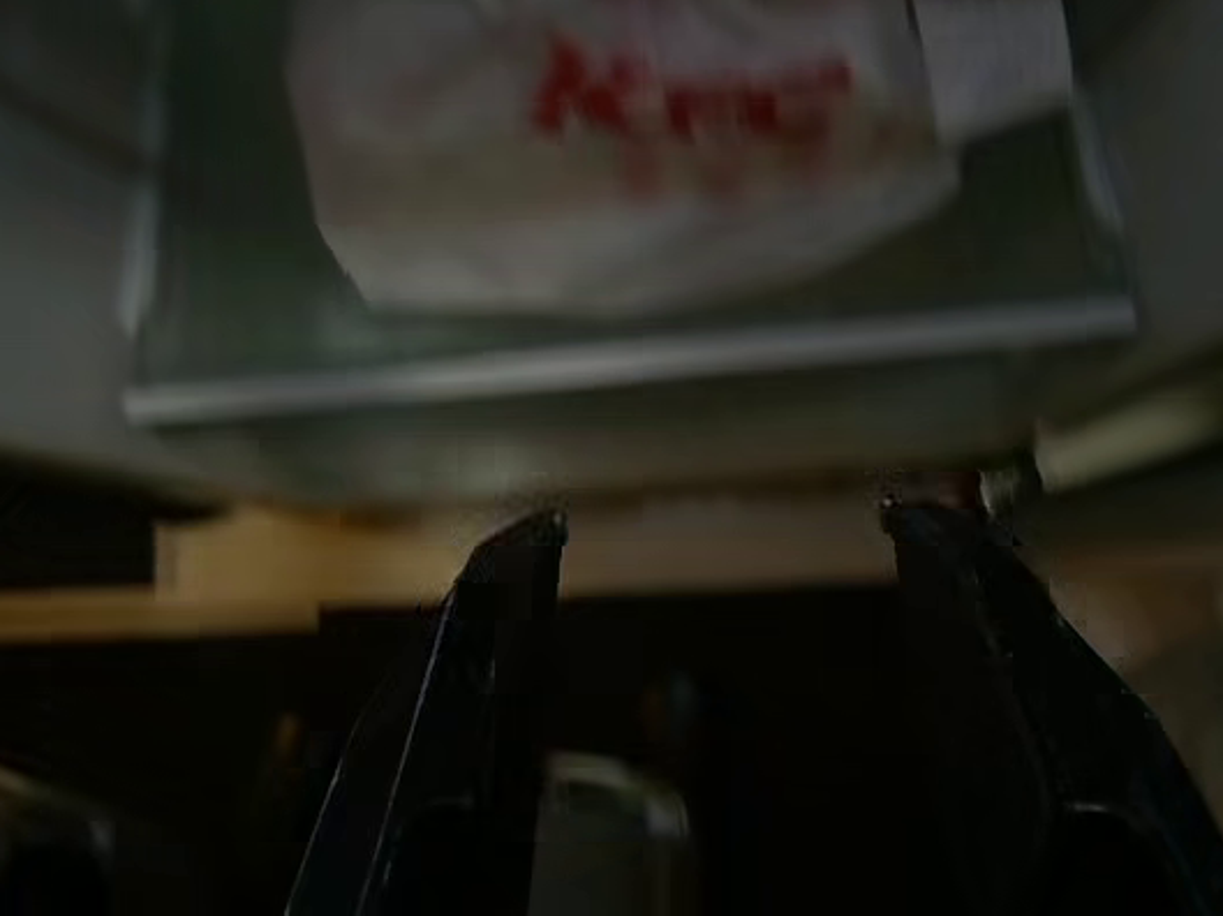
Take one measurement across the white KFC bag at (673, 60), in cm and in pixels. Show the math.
Real size ~ 19.1 cm
Opposite edges: (290, 60), (925, 60)
Size in the image = 925 - 290 = 635 px
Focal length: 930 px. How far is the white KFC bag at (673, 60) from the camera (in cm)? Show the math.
Distance from the camera = focal length * real size / size in the image = 930 * 19.1 / 635 = 28.0 cm
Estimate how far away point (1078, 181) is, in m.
0.338
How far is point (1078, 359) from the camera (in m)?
0.356
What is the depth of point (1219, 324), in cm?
28.4
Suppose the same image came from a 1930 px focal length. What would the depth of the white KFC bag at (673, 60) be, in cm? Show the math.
Distance from the camera = focal length * real size / size in the image = 1930 * 19.1 / 635 = 58.1 cm
